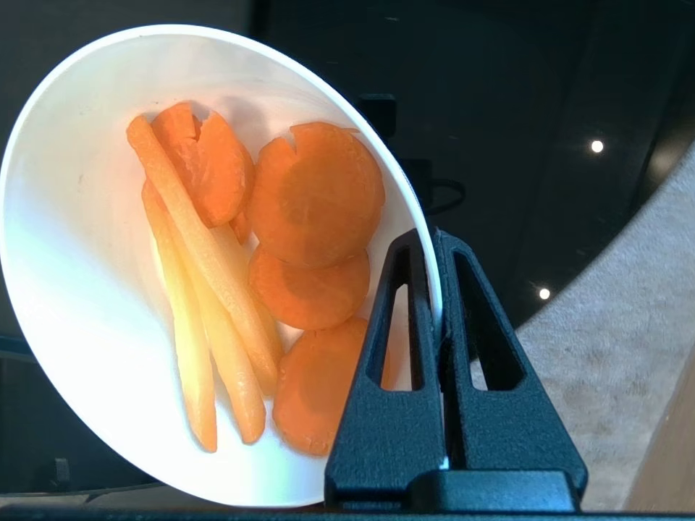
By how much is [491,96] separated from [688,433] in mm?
884

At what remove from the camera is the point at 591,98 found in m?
0.24

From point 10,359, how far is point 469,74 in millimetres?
323

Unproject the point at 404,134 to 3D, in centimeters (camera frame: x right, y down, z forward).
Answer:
(3.1, -6.8, 25.1)

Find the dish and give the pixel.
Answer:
[87,305]

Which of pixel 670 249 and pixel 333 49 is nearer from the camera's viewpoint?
pixel 333 49

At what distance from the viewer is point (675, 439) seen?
80.3cm

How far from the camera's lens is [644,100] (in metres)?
0.24

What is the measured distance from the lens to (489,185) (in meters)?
0.26

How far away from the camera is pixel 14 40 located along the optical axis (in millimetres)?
249

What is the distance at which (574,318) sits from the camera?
0.73m

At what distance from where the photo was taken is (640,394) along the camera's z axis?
2.541 feet

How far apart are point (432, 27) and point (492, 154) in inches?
2.85

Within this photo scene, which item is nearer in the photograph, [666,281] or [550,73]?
[550,73]

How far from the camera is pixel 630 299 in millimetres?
721

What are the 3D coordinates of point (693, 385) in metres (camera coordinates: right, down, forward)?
(0.614, 0.222, 0.767)

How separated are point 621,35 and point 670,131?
0.06m

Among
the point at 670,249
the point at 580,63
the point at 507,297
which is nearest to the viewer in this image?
the point at 580,63

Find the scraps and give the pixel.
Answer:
(311,187)
